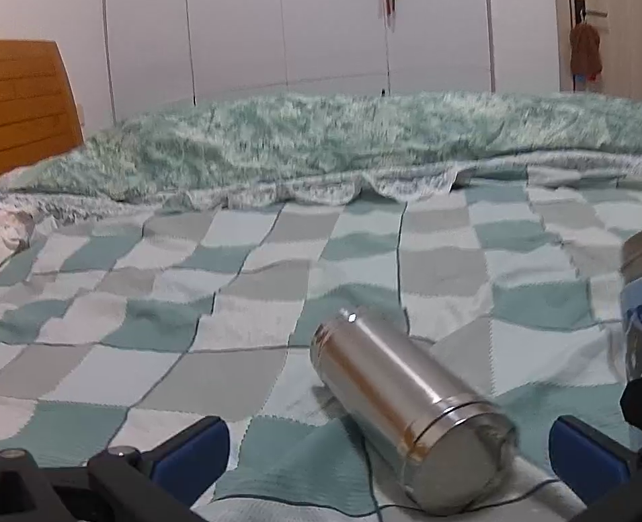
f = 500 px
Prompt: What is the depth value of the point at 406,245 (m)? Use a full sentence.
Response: In camera coordinates, the point at 406,245 has a depth of 0.633 m.

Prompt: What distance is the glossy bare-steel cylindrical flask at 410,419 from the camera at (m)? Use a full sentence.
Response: Along the camera's viewing axis, the glossy bare-steel cylindrical flask at 410,419 is 0.233 m out.

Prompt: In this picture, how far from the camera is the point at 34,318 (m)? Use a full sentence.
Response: In this image, the depth of the point at 34,318 is roughly 0.542 m.

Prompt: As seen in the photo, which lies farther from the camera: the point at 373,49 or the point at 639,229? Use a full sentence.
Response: Out of the point at 373,49 and the point at 639,229, the one further from the camera is the point at 373,49.

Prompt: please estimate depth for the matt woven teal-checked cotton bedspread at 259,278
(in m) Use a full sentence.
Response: Relative to the camera, the matt woven teal-checked cotton bedspread at 259,278 sits at a depth of 0.585 m.

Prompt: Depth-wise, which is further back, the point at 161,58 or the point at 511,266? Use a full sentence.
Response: In this photo, of the point at 161,58 and the point at 511,266, the more distant one is the point at 161,58.

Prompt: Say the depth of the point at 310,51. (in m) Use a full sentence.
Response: The point at 310,51 lies at roughly 2.035 m from the camera.

